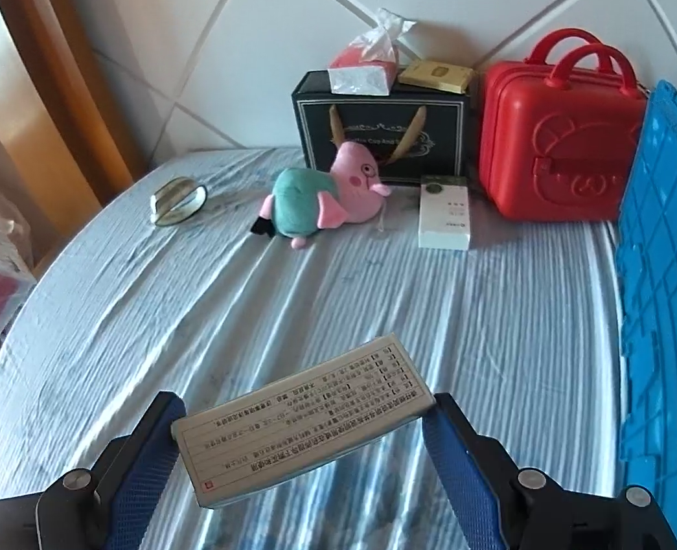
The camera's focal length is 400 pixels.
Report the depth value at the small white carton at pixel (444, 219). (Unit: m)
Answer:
0.570 m
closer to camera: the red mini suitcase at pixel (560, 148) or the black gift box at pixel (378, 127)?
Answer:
the red mini suitcase
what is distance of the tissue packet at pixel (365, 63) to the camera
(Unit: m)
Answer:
0.511 m
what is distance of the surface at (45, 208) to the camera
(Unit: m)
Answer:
0.981 m
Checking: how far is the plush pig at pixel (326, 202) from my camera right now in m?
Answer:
0.582 m
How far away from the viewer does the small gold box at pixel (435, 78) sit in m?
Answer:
0.553 m
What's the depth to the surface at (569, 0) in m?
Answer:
0.448 m
